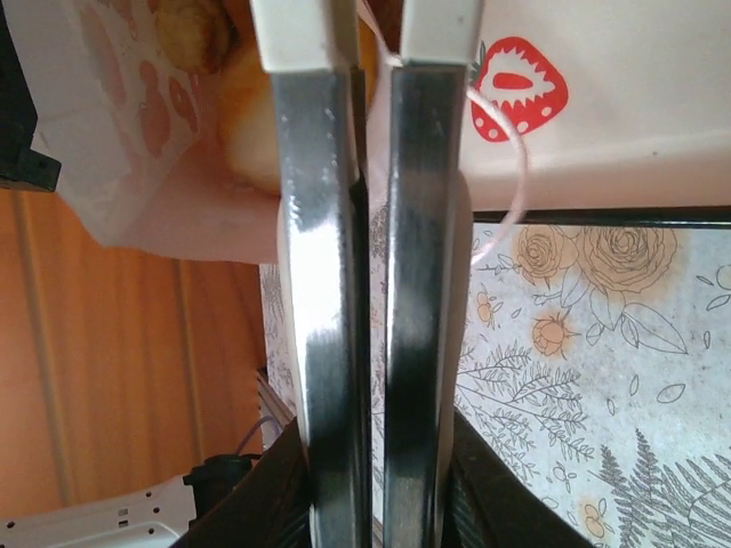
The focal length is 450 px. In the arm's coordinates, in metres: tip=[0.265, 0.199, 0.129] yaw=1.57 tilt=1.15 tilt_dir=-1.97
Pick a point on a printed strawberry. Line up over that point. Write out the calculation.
Printed strawberry: pixel (511, 73)
Spot straight below the gripper: (698, 352)
Gap right in the picture: about -0.080 m
Gap up in the picture: about 0.112 m
Picture right, in the arm's axes = (cos(yaw), sin(yaw)) = (cos(1.57), sin(1.57)) = (0.001, 1.000)
Picture up, in the arm's axes = (-sin(yaw), cos(yaw)) = (-1.000, 0.001)
Move = gap right * picture right + gap up * picture up = -0.080 * (0.001, 1.000) + 0.112 * (-1.000, 0.001) = (-0.112, -0.080) m
Goal = tip + move = (0.265, 0.199) + (-0.112, -0.080) = (0.153, 0.119) m
Distance to move = sqrt((-0.112)^2 + (-0.080)^2) = 0.138 m
Lined up before moving (within 0.02 m)? 0.138 >= 0.02, so no
